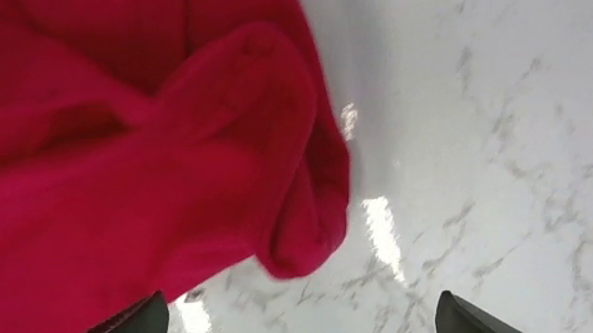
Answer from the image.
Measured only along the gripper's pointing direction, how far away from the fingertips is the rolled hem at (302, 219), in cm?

5.3 cm

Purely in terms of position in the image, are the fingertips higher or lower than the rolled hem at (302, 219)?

lower

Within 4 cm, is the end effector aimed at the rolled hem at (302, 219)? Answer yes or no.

yes

